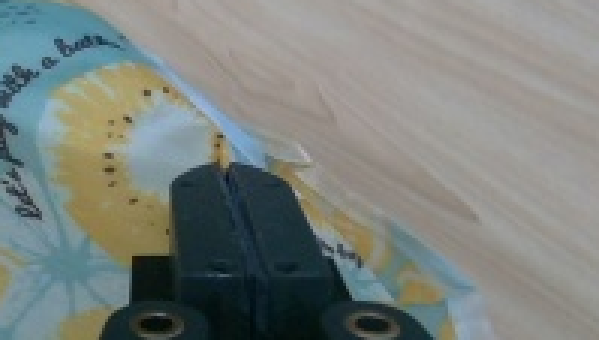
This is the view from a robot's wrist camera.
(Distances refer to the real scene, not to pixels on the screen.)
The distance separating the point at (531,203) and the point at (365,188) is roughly 6.6 centimetres.
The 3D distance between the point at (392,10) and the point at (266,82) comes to 7.7 centimetres.
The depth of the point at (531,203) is 28.8 centimetres.
